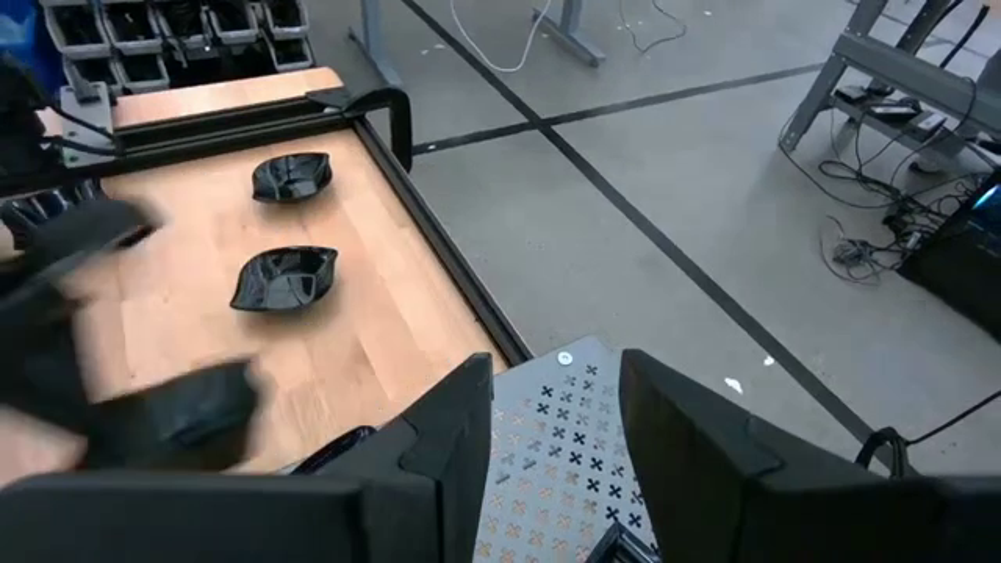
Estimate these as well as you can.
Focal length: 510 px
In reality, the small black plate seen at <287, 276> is 8.7 centimetres wide.
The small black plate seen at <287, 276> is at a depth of 49.4 centimetres.
